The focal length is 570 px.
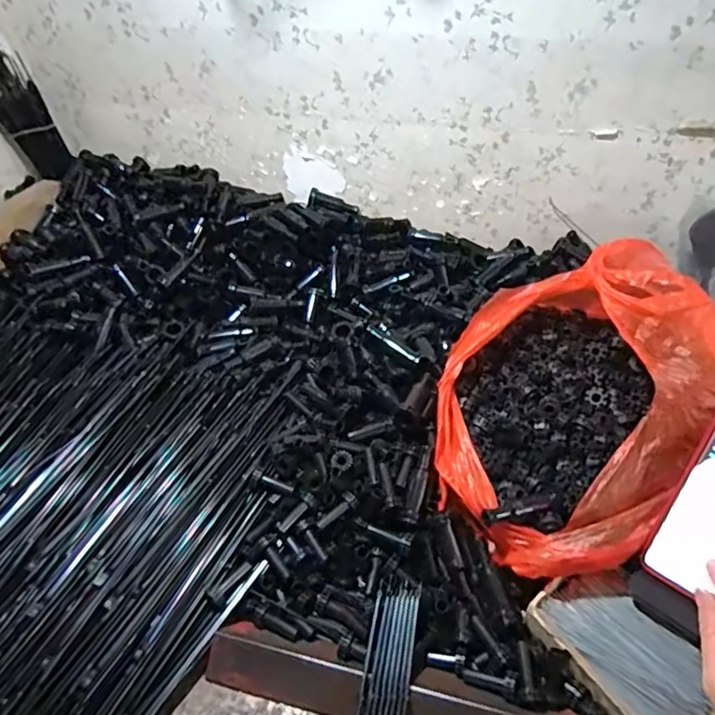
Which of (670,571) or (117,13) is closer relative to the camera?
(670,571)

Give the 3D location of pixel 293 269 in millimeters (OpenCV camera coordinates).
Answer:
(-82, -114, 734)

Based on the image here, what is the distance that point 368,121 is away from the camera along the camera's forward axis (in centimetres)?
68.1

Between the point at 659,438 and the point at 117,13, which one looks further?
the point at 117,13

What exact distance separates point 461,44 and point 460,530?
493mm

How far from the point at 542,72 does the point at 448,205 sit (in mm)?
191

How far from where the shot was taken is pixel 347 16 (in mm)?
604

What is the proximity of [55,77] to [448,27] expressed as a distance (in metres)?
0.534

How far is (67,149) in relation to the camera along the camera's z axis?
0.815 metres

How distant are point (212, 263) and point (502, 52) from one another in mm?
430

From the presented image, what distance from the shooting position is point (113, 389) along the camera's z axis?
599 mm

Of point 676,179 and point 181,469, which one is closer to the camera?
point 181,469

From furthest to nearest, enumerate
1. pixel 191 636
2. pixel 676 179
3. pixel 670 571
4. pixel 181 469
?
1. pixel 676 179
2. pixel 181 469
3. pixel 191 636
4. pixel 670 571

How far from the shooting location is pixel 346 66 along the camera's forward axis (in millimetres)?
642

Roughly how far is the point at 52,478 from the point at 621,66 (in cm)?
67.9

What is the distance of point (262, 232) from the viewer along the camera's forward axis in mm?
744

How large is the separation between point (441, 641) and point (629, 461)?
20.0cm

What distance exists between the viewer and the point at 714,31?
51.8cm

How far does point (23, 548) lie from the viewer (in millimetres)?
477

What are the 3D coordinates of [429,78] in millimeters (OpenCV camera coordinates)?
(81, -313, 624)

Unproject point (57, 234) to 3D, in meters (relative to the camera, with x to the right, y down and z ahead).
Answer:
(-0.387, -0.160, 0.748)

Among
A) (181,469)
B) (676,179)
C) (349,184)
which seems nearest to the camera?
(181,469)

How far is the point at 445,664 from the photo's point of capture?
0.424 metres
